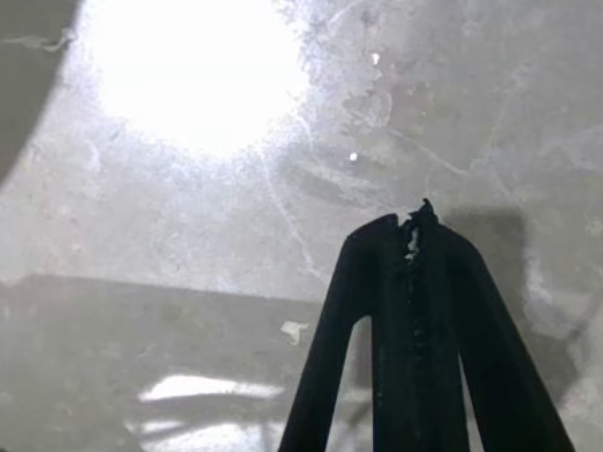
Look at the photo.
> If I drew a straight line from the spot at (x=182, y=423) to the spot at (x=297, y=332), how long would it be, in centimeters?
9.7cm.
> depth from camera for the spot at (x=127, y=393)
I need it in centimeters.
55.3cm.
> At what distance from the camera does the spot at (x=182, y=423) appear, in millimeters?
555mm.
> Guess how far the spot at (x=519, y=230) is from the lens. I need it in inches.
21.0in.
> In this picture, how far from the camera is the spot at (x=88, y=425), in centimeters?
55.7cm.
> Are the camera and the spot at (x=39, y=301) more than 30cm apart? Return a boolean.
True
